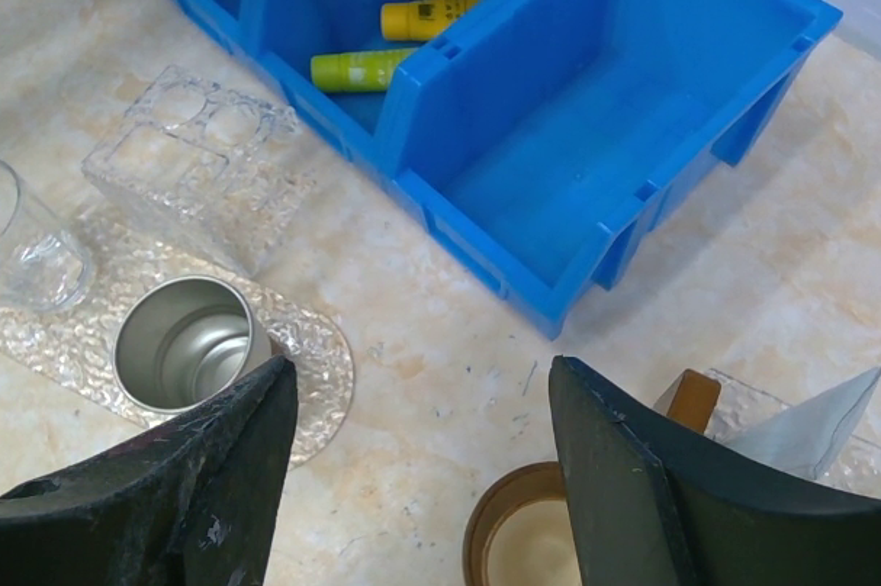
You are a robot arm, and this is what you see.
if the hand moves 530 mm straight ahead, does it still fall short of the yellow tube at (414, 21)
Nope
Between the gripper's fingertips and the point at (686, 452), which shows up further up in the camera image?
The gripper's fingertips
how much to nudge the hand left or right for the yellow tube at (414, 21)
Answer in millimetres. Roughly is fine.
18 to the left
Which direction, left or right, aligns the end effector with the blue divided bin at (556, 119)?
right
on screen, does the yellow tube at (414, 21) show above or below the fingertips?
Above
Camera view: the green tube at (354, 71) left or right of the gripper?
left
